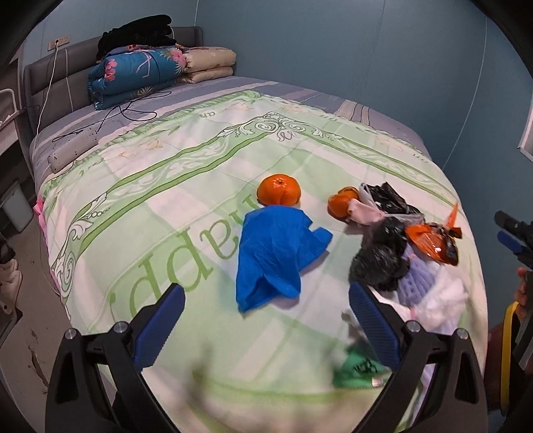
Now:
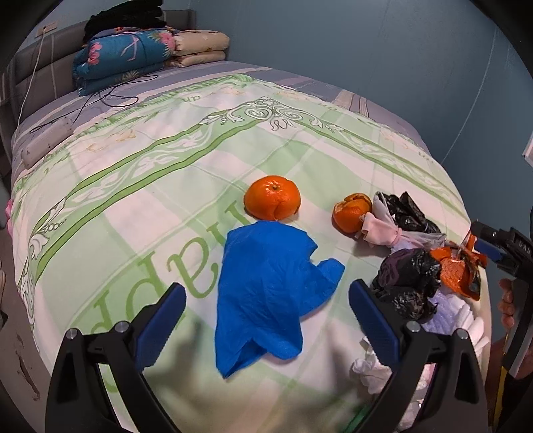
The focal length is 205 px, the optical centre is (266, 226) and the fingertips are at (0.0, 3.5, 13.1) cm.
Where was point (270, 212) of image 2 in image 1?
[277, 201]
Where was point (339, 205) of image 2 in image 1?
[333, 196]
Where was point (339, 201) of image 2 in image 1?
[334, 194]
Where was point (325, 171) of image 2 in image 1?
[323, 172]
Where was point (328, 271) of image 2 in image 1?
[319, 234]
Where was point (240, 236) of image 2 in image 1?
[254, 215]
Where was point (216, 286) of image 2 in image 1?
[236, 252]
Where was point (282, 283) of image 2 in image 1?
[285, 239]
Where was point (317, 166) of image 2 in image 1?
[316, 168]
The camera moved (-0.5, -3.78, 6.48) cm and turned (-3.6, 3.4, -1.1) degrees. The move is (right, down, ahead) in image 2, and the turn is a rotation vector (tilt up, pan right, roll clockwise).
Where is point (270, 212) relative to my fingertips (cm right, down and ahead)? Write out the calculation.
Match in image 1: (277, 201)
Lens distortion: small
Without the rotation = (277, 201) rotated by (3.6, -3.4, 1.1) degrees = (265, 188)
Disparity in y = 188 - 212 = -24 px
Pixels from centre = 188 - 226 = -38 px
Depth = (focal length * move down - pixels from centre * move ahead) / disparity = (205 * (-3.78) - (-38) * 6.48) / (-24) = (-774.9 - (-246.24)) / (-24) = -528.66 / (-24) = 22.0 cm
Right of the camera = (x - centre x) * depth / focal length = (270 - 266) * 22.0 / 205 = 0.4 cm
Down from the camera = (y - centre y) * depth / focal length = (212 - 226) * 22.0 / 205 = -1.5 cm
From the fingertips = (right, down, depth) - fingertips = (0.4, -1.5, 22.0) - (0.0, 3.5, 13.1) = (0.4, -5.0, 8.9) cm
Is that point where the fingertips would close? no
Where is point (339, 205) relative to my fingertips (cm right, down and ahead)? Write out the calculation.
Match in image 1: (333, 196)
Lens distortion: small
Without the rotation = (333, 196) rotated by (3.6, -3.4, 1.1) degrees = (321, 185)
Disparity in y = 185 - 205 = -20 px
Pixels from centre = 185 - 226 = -41 px
Depth = (focal length * move down - pixels from centre * move ahead) / disparity = (205 * (-3.78) - (-41) * 6.48) / (-20) = (-774.9 - (-265.68)) / (-20) = -509.22 / (-20) = 25.5 cm
Right of the camera ≈ 9.4 cm
Down from the camera ≈ -2.8 cm
From the fingertips = (right, down, depth) - fingertips = (9.4, -2.8, 25.5) - (0.0, 3.5, 13.1) = (9.4, -6.3, 12.4) cm
Is that point where the fingertips would close? no
